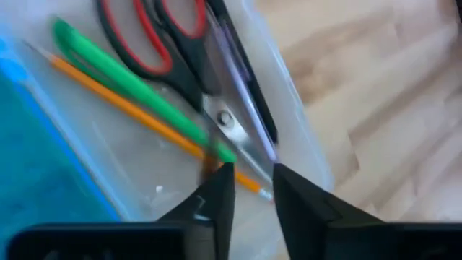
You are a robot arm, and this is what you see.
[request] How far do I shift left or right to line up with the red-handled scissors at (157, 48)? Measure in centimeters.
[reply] 6.8 to the left
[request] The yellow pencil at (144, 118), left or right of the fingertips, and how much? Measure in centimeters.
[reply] 7.5 to the left
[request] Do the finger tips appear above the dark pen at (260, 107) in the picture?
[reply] no
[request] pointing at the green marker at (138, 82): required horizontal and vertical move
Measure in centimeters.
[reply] 7.8 to the left, then 3.2 up
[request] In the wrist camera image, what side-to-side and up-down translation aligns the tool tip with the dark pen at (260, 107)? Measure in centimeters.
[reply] 1.4 to the right, then 0.4 up
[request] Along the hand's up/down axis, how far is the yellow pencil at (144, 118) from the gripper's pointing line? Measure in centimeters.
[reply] 0.7 up
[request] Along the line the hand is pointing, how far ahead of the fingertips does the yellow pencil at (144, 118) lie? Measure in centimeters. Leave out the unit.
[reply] 6.6
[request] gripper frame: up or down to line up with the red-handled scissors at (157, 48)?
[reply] up
